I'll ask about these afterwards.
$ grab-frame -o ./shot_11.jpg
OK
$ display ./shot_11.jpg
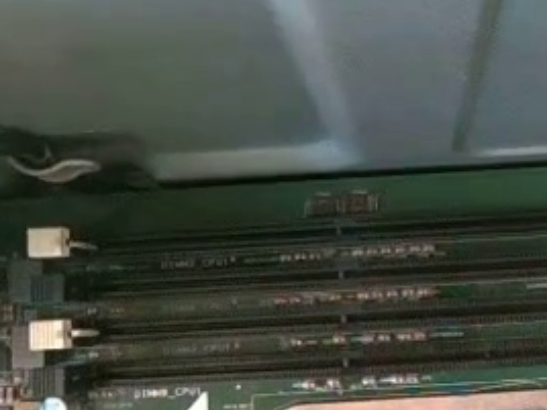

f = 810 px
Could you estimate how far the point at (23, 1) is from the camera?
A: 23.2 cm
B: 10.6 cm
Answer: B
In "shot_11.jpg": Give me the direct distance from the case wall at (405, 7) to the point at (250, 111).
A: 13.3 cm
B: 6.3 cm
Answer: B
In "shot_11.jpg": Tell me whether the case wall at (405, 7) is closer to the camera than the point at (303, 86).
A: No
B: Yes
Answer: B
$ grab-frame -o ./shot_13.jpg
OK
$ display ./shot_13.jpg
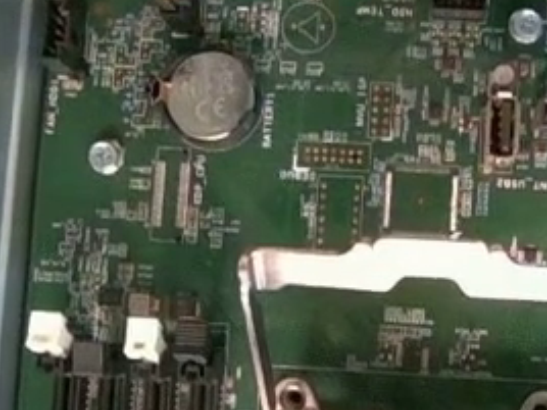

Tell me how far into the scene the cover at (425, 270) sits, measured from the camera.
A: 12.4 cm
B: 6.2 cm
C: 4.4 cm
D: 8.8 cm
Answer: A
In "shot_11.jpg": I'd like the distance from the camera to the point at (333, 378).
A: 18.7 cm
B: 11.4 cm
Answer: A
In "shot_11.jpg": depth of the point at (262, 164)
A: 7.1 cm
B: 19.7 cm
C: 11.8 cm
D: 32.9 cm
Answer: B
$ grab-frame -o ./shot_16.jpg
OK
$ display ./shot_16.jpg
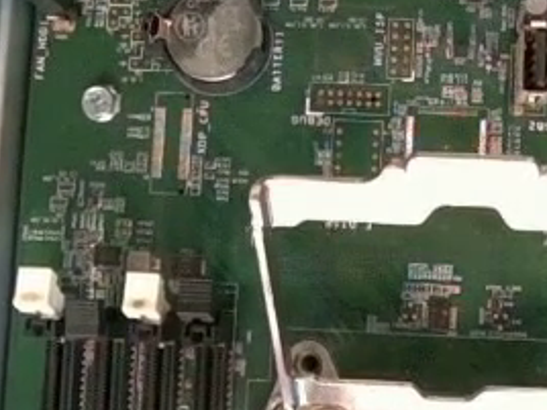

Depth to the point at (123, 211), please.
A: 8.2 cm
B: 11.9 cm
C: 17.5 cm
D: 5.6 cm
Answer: C
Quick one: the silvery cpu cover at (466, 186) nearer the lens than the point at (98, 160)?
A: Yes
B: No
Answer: A
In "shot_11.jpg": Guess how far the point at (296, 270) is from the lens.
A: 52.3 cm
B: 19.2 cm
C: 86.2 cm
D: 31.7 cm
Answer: B
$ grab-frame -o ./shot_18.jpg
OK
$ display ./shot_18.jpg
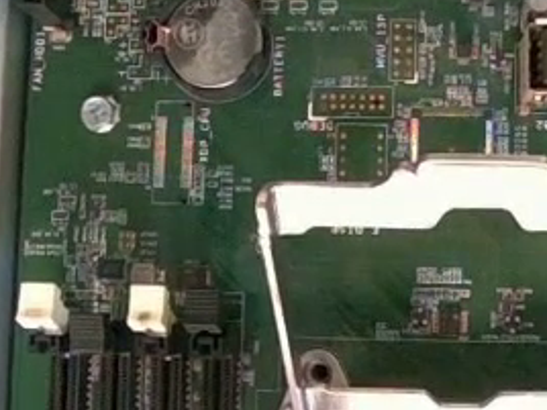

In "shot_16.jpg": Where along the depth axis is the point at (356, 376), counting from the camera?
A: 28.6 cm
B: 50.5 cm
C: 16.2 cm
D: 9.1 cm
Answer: C
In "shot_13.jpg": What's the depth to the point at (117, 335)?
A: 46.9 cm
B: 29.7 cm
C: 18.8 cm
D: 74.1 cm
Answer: C
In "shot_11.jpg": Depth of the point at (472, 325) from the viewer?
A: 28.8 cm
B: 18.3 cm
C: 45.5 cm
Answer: B
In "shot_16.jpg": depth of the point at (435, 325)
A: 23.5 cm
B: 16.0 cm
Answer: B
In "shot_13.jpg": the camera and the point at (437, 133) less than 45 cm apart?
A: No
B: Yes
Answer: B
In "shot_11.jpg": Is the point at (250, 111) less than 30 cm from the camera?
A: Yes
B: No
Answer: A
